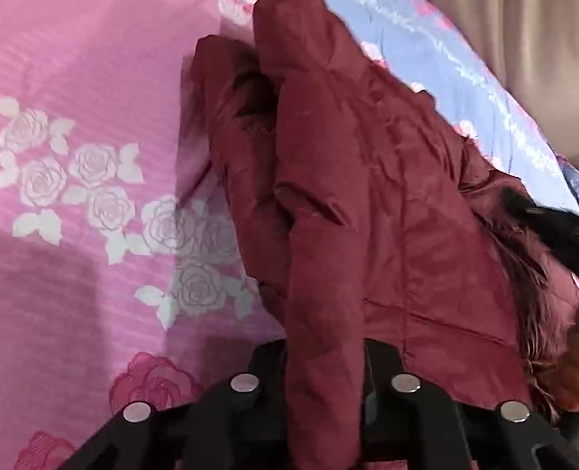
Pixel (337,444) appears at a camera distance of 6.9 centimeters.
Between pixel (38,257) and pixel (181,152), the distance is 8.6 centimeters.
The distance of pixel (90,96) from pixel (337,444) is about 17.5 centimeters.
Relative to the camera, pixel (38,257) sits at a depth of 11.0 centimeters.
The extra depth of pixel (182,148) over pixel (36,331) is 6.9 centimeters.
